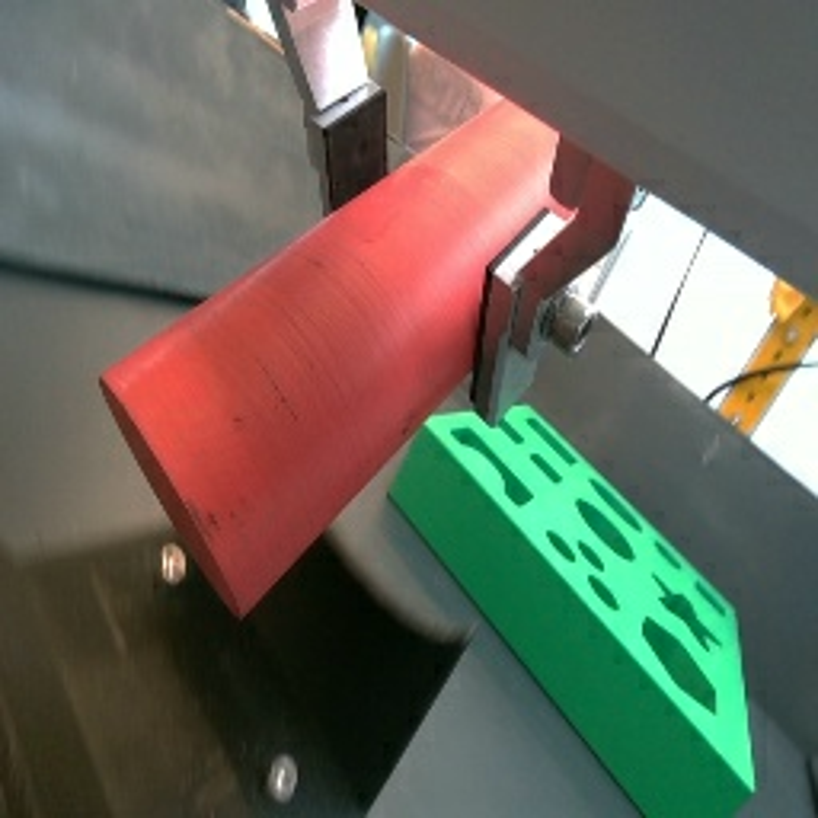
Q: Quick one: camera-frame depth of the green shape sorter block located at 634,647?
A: 10.9 in
